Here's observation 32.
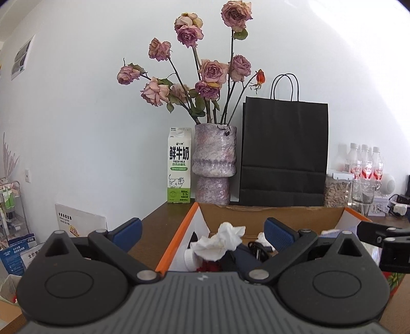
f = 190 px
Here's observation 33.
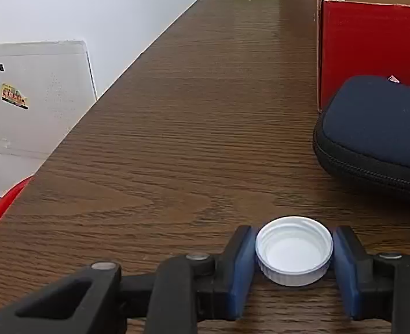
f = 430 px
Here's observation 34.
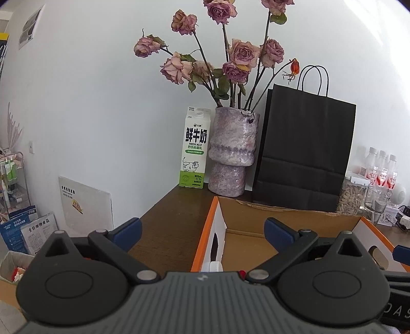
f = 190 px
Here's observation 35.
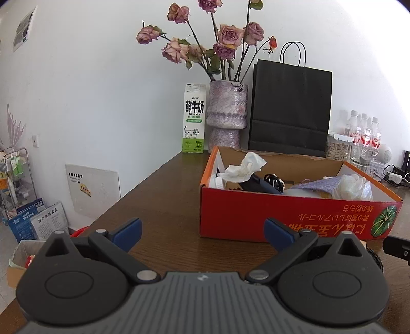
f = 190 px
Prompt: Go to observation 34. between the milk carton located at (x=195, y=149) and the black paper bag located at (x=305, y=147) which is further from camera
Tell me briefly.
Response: The milk carton is the more distant one.

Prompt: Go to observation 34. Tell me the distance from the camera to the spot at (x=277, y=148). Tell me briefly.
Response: 479 mm.

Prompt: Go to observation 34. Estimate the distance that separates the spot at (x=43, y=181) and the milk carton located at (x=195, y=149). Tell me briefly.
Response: It's about 1112 mm.

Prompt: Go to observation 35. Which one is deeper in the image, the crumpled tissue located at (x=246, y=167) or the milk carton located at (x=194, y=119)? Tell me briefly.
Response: Farther: the milk carton

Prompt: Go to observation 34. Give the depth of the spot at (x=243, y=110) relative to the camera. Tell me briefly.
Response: I'd estimate 461 mm.

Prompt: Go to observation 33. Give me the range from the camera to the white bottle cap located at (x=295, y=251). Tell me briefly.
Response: Somewhere near 157 mm.

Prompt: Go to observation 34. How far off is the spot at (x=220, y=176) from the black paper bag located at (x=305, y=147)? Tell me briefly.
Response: Best guess: 251 mm.

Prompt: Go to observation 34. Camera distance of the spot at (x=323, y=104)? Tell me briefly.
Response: I'd estimate 428 mm.

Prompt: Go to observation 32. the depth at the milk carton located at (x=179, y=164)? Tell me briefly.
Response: Estimated at 580 mm.

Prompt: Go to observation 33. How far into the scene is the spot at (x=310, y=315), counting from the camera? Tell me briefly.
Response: Maybe 148 mm.

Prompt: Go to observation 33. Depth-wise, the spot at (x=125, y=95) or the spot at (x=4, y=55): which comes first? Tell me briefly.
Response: Looks like the spot at (x=125, y=95).

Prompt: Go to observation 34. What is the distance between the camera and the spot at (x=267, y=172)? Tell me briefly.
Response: Depth: 496 mm.

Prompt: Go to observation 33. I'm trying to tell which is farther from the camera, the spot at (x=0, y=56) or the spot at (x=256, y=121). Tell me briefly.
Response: The spot at (x=0, y=56) is more distant.

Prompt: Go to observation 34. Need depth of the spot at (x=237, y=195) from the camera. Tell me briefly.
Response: Close to 550 mm.

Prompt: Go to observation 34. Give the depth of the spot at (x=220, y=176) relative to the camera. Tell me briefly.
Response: Looks like 536 mm.

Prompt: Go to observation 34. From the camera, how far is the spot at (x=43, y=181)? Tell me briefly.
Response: Looks like 937 mm.

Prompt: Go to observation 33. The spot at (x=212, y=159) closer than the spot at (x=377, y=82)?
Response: no

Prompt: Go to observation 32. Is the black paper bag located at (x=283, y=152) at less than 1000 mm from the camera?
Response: yes

